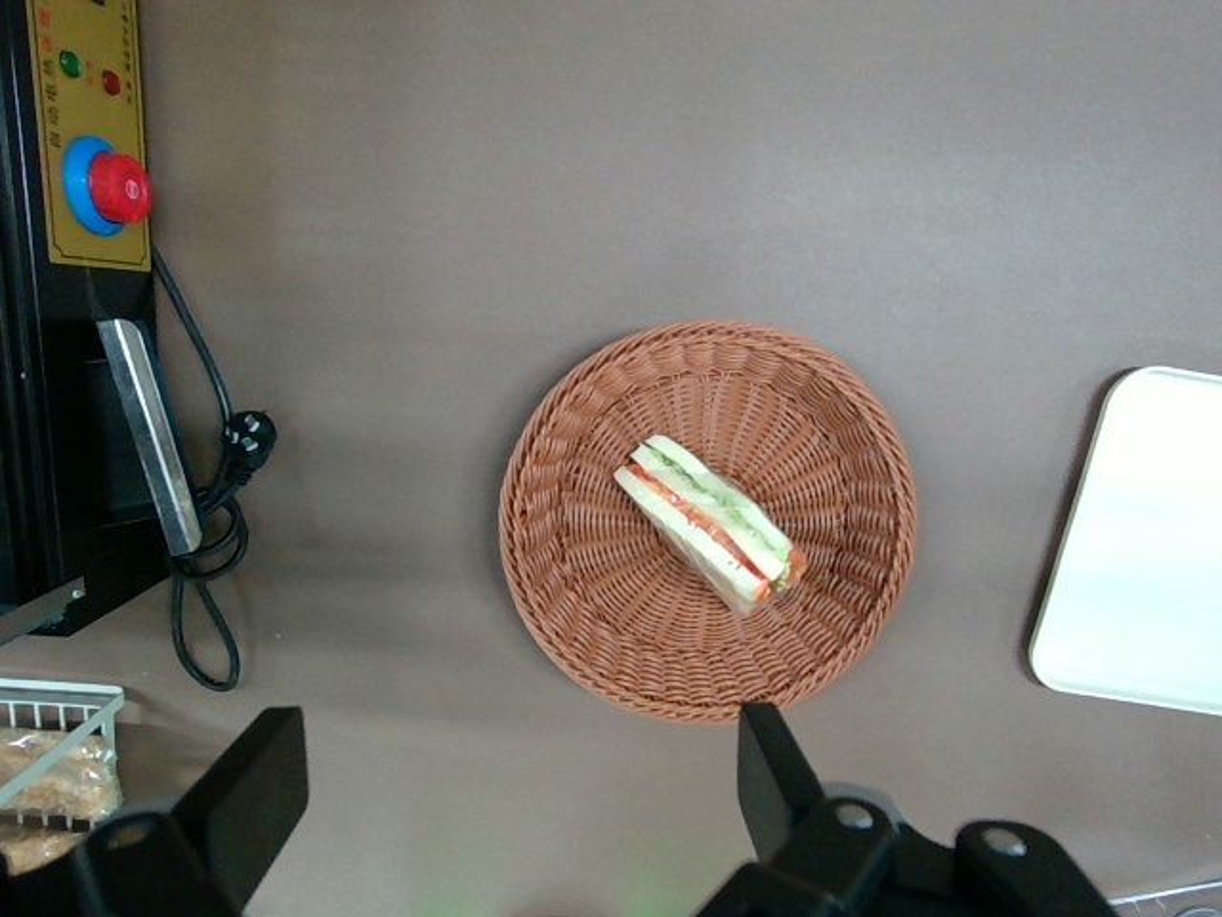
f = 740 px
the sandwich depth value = 0.50 meters
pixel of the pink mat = pink mat not found
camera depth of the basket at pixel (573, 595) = 0.57 meters
